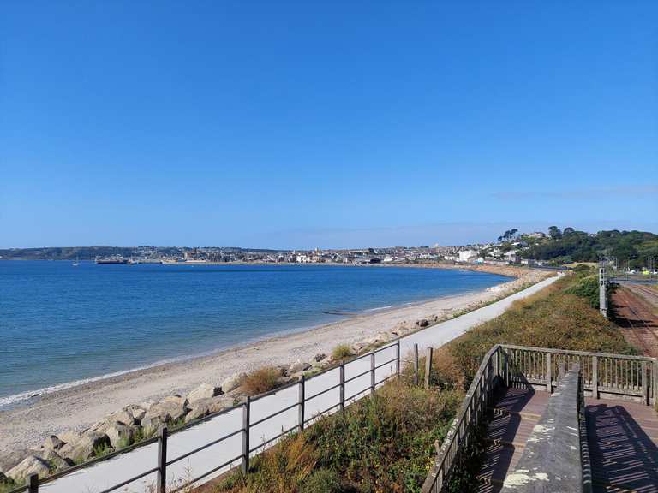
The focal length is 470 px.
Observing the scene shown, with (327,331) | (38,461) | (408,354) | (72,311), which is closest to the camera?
(38,461)

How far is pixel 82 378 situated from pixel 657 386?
19979 millimetres

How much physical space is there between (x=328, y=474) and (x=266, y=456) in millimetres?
1137

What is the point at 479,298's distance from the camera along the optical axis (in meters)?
53.0

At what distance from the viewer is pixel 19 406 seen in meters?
15.7

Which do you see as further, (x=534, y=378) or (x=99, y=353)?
(x=99, y=353)

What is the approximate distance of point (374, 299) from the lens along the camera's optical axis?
194ft

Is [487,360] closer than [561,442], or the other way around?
[561,442]

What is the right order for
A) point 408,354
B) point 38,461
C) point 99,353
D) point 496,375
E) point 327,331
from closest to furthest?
point 38,461, point 496,375, point 408,354, point 99,353, point 327,331

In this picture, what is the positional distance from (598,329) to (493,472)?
13.7m

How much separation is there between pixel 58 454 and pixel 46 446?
123 centimetres

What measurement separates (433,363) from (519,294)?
1464 inches

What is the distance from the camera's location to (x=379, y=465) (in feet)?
22.1

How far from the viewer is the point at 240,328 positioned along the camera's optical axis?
110 ft

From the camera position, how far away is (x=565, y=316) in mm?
18594

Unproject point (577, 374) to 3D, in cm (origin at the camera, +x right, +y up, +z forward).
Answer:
(320, -165, 599)

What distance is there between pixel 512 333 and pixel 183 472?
40.5 ft

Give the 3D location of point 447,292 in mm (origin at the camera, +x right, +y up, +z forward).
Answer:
(17827, -6886, 69875)

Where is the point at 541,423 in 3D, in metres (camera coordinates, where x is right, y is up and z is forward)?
(1.41, -1.17, 3.09)

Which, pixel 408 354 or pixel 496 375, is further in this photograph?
pixel 408 354

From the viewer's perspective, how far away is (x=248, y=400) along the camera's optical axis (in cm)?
677

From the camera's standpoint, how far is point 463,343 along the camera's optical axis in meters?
14.1

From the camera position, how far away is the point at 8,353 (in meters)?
25.0
